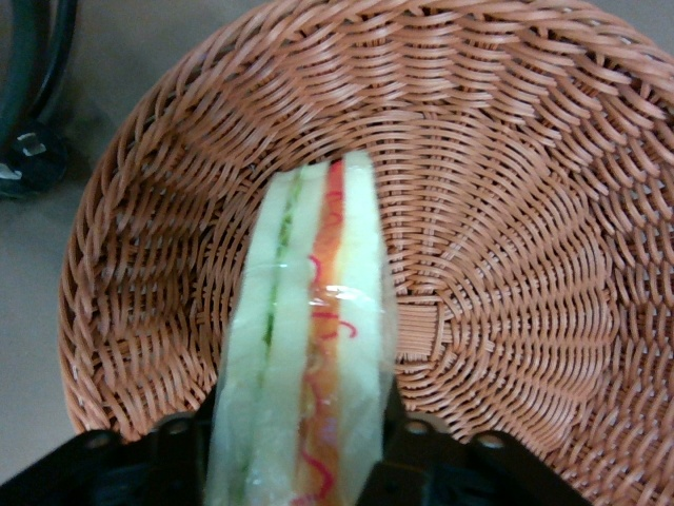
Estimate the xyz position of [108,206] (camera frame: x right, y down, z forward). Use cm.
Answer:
(-8.8, -2.0, 15.5)

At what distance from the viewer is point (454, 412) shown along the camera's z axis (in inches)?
8.27

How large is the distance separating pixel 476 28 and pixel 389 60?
36 mm

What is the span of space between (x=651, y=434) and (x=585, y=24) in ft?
0.60

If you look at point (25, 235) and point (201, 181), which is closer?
point (201, 181)

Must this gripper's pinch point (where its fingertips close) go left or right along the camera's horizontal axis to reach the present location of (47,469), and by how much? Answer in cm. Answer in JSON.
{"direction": "left", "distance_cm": 5.7}

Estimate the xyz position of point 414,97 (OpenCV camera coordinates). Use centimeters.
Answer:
(3.5, -7.5, 19.0)

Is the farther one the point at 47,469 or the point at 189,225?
the point at 189,225

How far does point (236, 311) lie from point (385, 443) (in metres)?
0.06

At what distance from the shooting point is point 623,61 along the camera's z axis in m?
0.15

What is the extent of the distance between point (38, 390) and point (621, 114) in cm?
31.6

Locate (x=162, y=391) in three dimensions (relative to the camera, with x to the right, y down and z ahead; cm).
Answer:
(-8.4, 6.3, 19.2)

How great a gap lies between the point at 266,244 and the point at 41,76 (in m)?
0.15

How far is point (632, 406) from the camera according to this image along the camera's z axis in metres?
0.20

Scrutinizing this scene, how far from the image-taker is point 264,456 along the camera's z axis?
0.341 ft

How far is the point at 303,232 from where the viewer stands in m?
0.14

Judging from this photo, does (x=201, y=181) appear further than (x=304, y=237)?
Yes

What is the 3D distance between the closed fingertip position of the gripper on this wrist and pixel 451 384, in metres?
0.08

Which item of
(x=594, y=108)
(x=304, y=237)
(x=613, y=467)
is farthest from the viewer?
(x=613, y=467)

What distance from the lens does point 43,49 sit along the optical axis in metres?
0.20

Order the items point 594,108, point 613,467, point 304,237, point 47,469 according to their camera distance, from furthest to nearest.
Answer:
point 613,467 → point 594,108 → point 304,237 → point 47,469

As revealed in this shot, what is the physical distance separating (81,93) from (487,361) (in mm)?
243

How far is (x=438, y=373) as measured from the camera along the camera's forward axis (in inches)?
8.10

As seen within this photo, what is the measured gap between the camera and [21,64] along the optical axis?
0.631 feet

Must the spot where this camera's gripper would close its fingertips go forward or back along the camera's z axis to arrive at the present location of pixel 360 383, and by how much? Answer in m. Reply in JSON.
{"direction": "back", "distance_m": 0.048}

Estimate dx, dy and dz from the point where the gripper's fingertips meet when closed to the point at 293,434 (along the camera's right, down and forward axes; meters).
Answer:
(0.000, -0.007, -0.058)

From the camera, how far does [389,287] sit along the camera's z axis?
146mm
